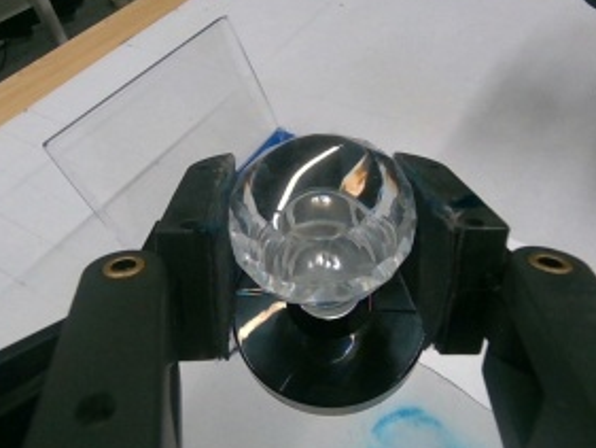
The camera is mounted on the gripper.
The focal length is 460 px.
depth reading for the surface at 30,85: 44.7cm.
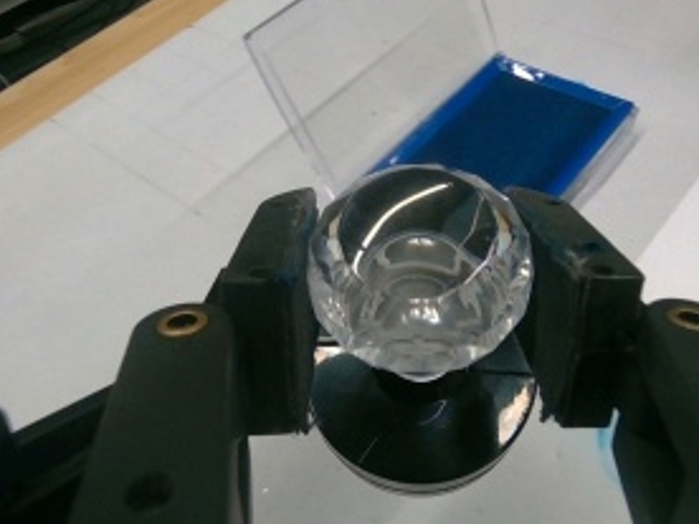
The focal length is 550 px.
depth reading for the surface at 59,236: 30.5cm.
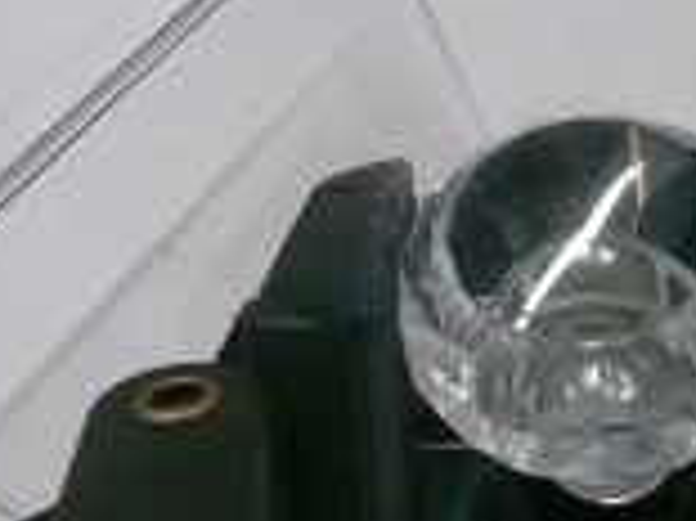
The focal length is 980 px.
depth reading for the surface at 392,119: 29.2cm.
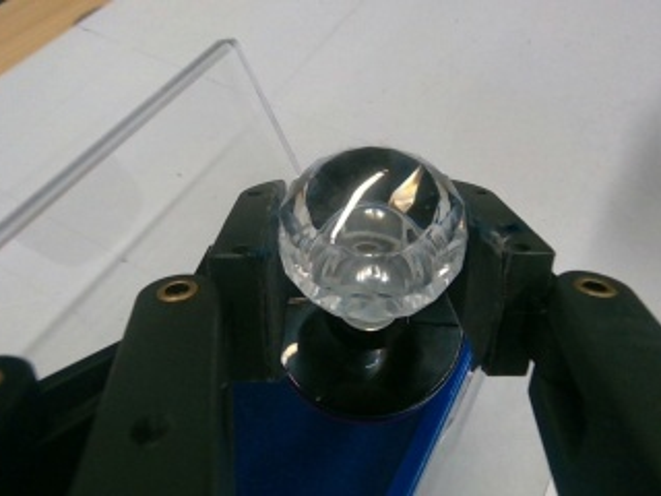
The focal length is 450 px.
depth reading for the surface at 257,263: 7.8cm.
